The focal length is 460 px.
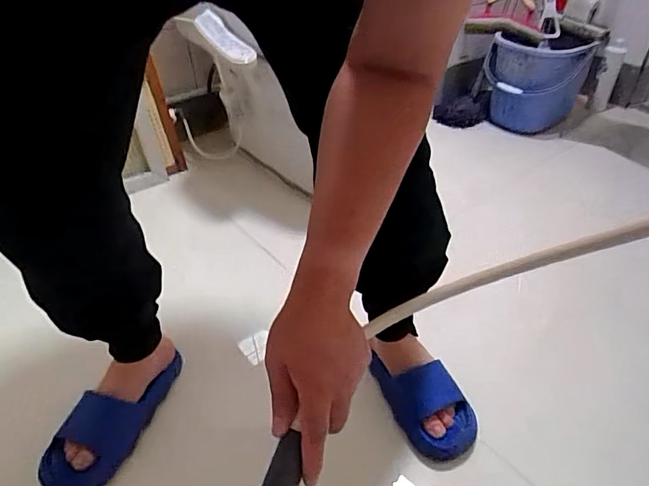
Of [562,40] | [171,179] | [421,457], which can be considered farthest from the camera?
[562,40]

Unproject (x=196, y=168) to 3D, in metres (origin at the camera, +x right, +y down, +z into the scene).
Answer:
(-0.411, -0.243, 1.504)

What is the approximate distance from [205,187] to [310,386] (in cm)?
122.0

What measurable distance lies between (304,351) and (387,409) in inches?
19.35

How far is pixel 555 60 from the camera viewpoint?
1585 millimetres

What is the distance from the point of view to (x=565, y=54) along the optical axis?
1.584 metres

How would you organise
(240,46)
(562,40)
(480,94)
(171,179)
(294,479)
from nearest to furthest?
(294,479)
(240,46)
(171,179)
(562,40)
(480,94)

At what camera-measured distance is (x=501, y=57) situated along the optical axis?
66.74 inches

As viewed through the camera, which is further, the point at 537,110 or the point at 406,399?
the point at 537,110

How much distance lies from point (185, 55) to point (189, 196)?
0.475 m

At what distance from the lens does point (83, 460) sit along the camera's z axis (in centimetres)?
74.6

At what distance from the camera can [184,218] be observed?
142.6 centimetres

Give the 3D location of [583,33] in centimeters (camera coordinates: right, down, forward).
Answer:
(94.5, -76.4, 160.8)

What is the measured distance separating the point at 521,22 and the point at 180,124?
132.6 cm

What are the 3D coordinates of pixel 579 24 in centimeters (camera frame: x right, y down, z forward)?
(94.5, -81.3, 163.9)

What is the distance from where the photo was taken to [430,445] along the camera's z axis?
2.441 ft

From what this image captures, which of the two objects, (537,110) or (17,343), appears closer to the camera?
(17,343)

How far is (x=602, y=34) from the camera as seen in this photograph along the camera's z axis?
1568 millimetres

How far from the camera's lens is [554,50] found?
1633 mm

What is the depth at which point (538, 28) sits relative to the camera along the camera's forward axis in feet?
5.528

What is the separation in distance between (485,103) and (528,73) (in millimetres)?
216

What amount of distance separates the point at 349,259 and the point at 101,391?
2.038ft
